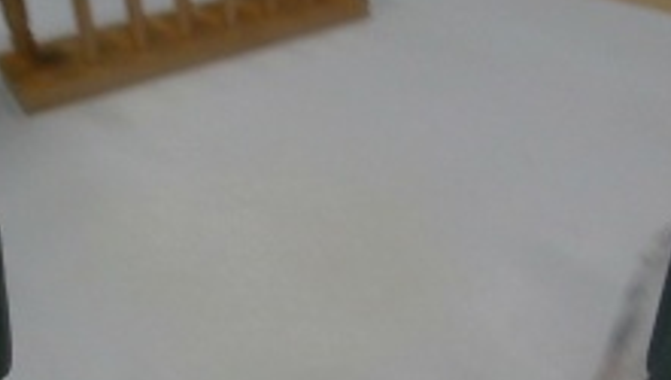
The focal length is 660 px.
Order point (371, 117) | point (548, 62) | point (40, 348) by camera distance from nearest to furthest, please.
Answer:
point (40, 348)
point (371, 117)
point (548, 62)

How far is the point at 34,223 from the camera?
0.269 m

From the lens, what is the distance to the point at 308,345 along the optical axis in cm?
21.8

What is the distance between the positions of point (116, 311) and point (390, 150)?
0.153 m

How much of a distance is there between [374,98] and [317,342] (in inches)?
7.09

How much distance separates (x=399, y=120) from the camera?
34.7 centimetres

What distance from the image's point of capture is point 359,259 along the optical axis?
0.255m

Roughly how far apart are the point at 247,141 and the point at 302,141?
0.090 ft

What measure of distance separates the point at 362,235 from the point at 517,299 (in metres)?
0.063

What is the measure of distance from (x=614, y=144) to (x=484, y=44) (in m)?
0.128

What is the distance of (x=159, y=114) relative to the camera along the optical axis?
353 mm

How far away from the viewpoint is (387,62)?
0.406m

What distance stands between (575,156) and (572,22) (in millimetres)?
170

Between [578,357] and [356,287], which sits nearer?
[578,357]

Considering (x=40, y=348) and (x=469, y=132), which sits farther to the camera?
(x=469, y=132)

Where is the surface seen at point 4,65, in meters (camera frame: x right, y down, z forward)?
(-0.195, -0.074, 0.372)

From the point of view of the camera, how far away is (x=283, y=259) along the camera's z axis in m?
0.254

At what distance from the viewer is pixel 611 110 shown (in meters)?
0.353

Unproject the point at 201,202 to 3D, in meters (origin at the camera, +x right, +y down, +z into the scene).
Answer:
(-0.059, 0.005, 0.285)

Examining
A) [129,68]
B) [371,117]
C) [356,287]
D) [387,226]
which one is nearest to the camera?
[356,287]

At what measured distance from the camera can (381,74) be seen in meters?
0.393

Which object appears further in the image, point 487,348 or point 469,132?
point 469,132

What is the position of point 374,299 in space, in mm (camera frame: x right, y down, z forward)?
(13, 39, 237)
